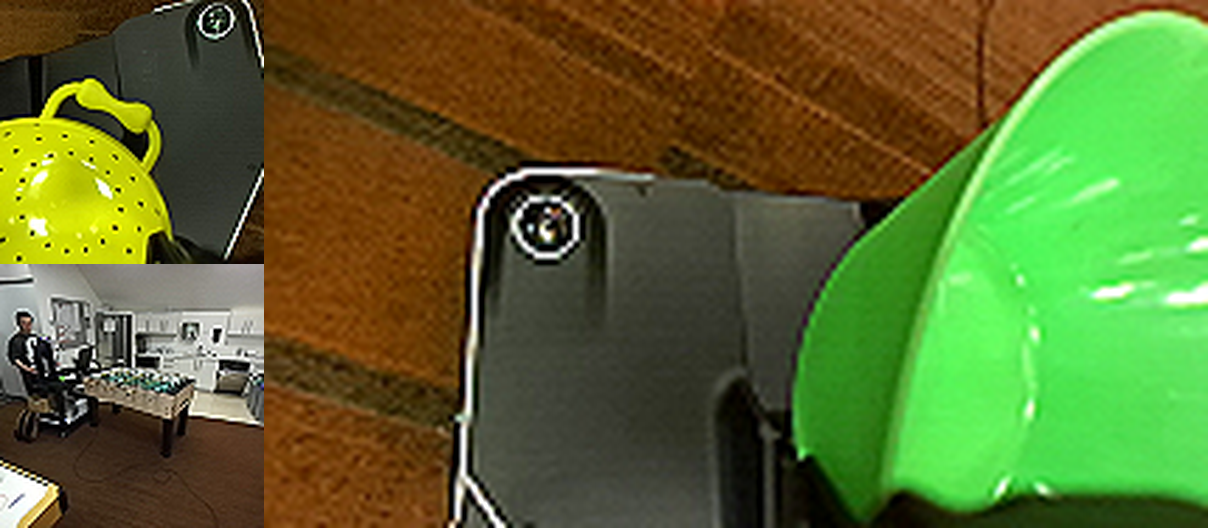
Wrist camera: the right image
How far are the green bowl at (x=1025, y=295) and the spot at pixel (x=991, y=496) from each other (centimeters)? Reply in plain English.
Roughly 6.7 centimeters.
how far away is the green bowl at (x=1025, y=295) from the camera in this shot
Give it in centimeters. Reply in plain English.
17.1 centimeters from the camera.
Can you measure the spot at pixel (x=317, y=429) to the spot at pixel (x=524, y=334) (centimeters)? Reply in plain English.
Somewhere around 36.0 centimeters.
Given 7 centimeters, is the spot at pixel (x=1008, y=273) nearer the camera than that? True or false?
false
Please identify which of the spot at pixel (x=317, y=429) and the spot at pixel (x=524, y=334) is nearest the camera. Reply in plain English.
The spot at pixel (x=524, y=334), by the look of it.
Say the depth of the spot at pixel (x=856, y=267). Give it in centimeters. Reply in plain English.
14.4 centimeters from the camera.
